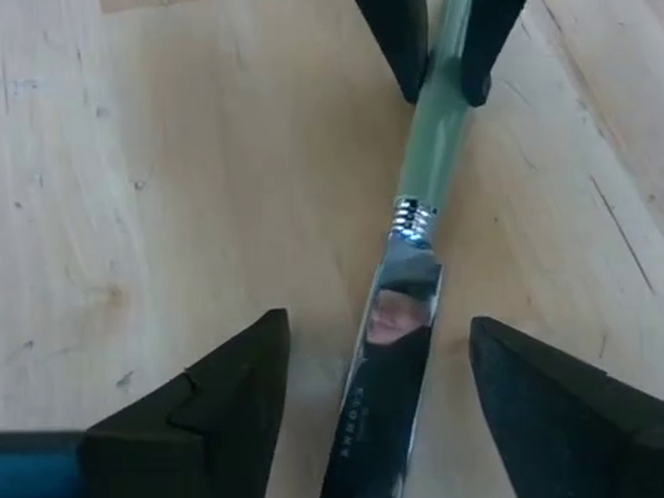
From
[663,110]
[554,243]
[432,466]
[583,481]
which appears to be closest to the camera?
[583,481]

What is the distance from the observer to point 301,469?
3.62 inches

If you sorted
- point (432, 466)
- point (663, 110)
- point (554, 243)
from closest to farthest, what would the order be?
1. point (432, 466)
2. point (554, 243)
3. point (663, 110)

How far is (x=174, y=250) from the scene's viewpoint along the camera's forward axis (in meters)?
0.11

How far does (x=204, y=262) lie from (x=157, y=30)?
0.235 feet

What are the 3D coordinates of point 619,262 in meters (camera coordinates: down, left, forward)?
(0.003, -0.075, 0.123)

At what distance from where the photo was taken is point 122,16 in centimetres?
13.3

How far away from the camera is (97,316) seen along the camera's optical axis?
0.11 metres

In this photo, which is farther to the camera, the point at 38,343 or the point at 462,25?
the point at 462,25

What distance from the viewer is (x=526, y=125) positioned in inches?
5.30

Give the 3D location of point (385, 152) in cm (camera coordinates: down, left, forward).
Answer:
(-2.5, -1.4, 12.3)

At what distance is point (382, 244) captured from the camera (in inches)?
4.26

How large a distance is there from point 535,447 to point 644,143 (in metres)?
0.10

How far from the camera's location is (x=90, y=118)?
122 mm

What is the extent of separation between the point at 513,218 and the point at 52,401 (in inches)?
4.54

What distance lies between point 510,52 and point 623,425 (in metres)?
0.12

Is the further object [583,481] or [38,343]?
[38,343]

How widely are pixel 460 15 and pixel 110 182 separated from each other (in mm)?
102

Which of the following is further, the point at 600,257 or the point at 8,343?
the point at 600,257

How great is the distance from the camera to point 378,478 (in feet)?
0.29

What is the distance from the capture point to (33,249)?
0.358ft

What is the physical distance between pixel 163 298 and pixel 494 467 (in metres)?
0.08

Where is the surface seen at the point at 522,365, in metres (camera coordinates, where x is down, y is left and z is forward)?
(0.020, -0.033, 0.082)
